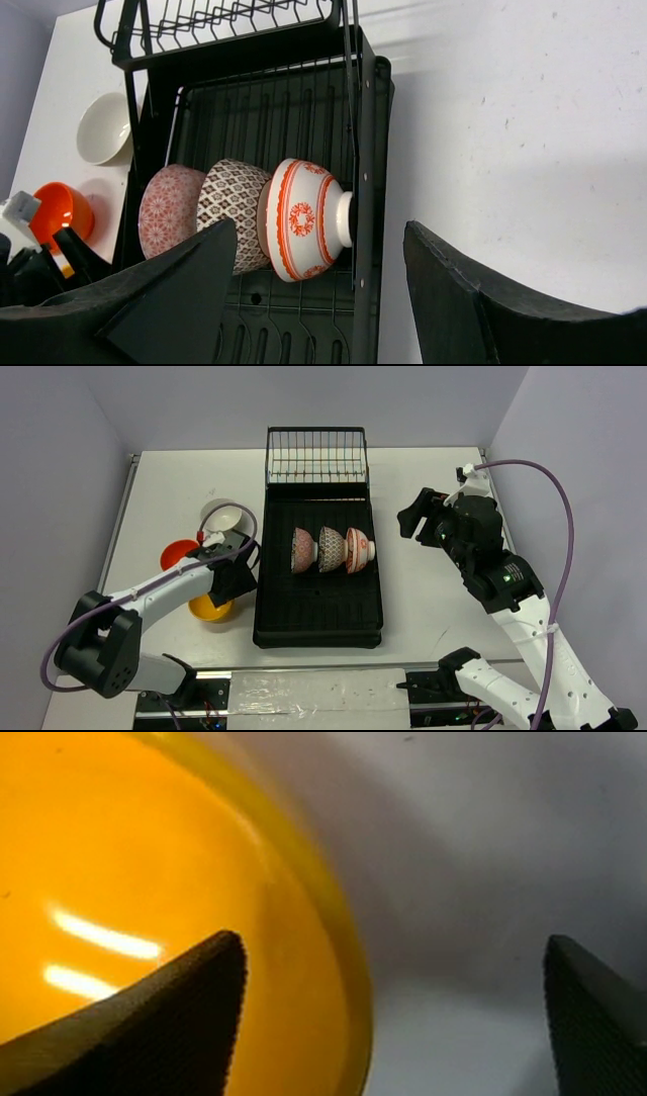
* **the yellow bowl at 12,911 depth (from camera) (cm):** 16
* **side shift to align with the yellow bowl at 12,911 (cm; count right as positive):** -8
